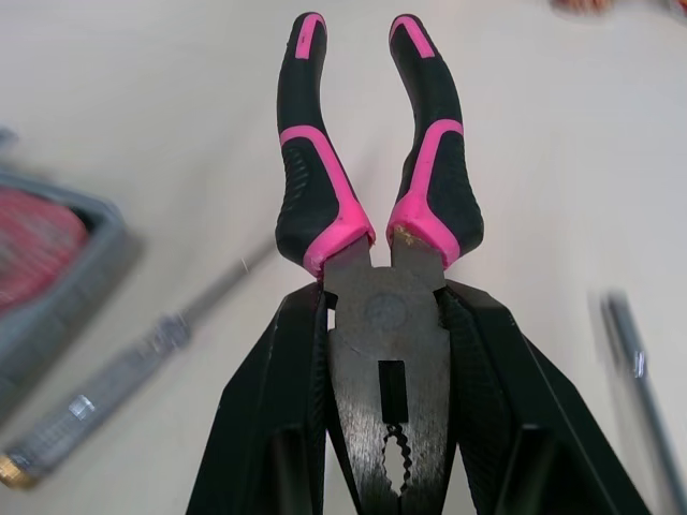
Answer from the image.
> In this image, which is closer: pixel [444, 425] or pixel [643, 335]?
pixel [444, 425]
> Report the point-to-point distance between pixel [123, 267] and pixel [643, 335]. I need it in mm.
196
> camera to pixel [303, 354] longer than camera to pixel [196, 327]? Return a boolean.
False
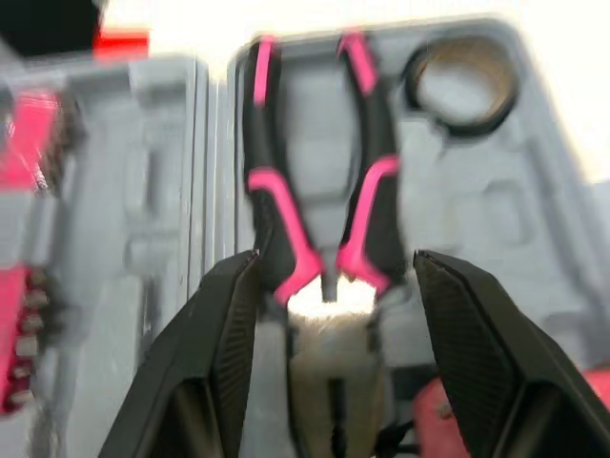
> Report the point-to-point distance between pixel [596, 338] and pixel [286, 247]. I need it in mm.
90
